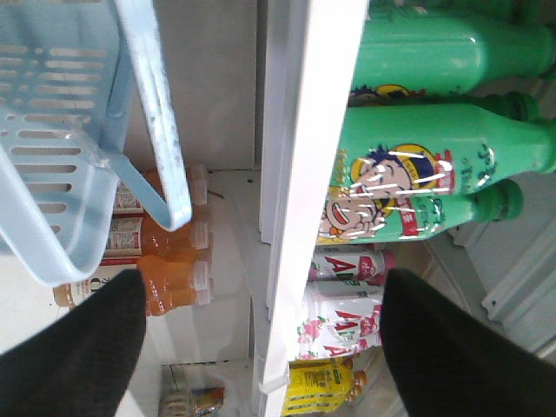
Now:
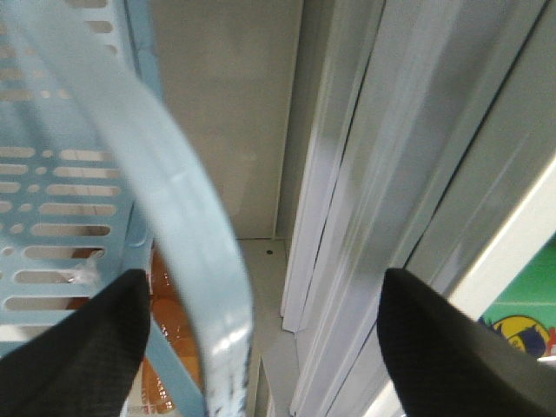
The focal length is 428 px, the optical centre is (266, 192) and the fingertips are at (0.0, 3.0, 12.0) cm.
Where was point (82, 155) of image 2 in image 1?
[66, 52]
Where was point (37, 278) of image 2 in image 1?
[36, 135]
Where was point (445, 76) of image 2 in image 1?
out of view
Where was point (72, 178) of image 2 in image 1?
[59, 68]
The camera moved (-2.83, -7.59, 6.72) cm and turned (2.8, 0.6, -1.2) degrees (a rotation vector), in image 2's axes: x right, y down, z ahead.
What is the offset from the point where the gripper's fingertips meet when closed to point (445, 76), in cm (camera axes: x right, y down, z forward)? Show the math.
In image 1: out of view, so can't triangulate
Depth by eye ~ 12.8 cm
Right of the camera = (x - centre x) * depth / focal length = (445 - 266) * 12.8 / 428 = 5.4 cm
Down from the camera = (y - centre y) * depth / focal length = (76 - 192) * 12.8 / 428 = -3.5 cm
Offset = (right, down, depth) - fingertips = (5.4, -3.5, 12.8) - (0.0, 3.0, 12.0) = (5.4, -6.5, 0.8) cm
If I closed now, would that point be between the fingertips? no
